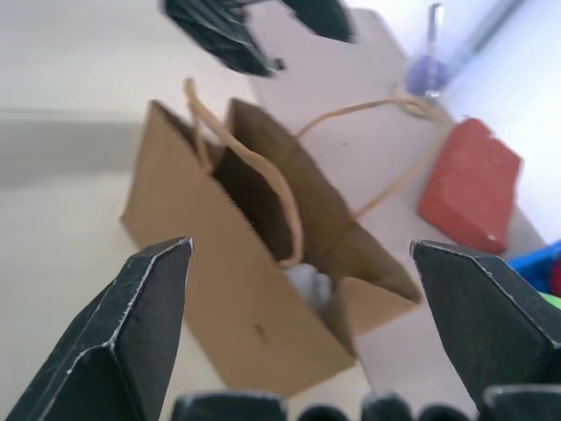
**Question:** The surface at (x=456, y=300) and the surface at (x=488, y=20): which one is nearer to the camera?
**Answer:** the surface at (x=456, y=300)

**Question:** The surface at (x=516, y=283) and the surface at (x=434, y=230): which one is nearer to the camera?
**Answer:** the surface at (x=516, y=283)

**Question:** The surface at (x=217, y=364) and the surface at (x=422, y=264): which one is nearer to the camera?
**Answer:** the surface at (x=422, y=264)

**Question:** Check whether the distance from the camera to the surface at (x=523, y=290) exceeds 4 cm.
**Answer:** yes

